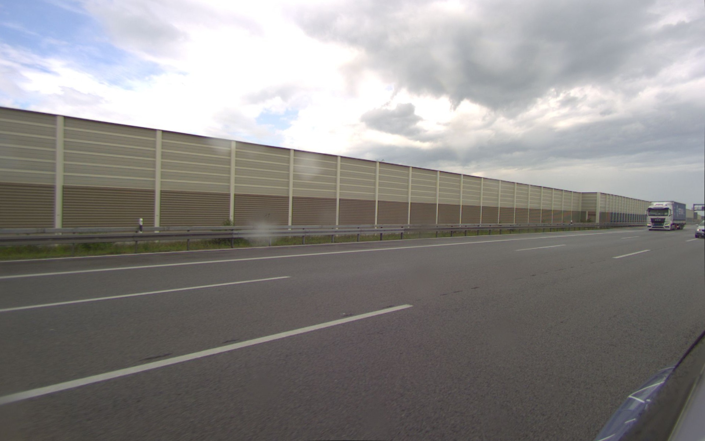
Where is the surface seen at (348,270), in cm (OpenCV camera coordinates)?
(1, 143, 1000)

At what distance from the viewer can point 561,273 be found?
31.6ft

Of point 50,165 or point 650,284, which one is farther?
point 50,165

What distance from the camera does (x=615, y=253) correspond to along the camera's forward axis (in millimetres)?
15215

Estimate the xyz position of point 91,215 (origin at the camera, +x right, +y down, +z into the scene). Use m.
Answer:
(-12.01, -0.05, 17.07)

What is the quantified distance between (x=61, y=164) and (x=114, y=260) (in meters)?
7.86

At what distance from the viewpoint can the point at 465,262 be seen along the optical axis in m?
11.9

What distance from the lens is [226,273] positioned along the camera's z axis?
30.7ft

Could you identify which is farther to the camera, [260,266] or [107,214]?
[107,214]

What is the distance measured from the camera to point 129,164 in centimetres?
1817

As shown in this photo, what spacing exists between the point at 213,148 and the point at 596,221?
53.3 metres

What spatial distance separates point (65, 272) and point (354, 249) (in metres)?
10.1

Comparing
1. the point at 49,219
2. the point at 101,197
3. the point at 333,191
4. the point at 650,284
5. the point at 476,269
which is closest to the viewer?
the point at 650,284

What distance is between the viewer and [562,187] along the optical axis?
178ft

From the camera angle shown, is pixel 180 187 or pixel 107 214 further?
pixel 180 187

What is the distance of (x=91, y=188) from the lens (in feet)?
56.0

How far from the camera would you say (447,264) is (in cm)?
1136

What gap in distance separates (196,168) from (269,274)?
44.1 feet

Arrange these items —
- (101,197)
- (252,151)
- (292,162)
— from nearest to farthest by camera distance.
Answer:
(101,197), (252,151), (292,162)

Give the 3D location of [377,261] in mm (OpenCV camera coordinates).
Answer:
(977, 1419, 11977)

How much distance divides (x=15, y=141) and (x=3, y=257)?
5429 millimetres

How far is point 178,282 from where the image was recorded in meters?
8.02

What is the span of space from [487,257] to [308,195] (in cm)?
1435
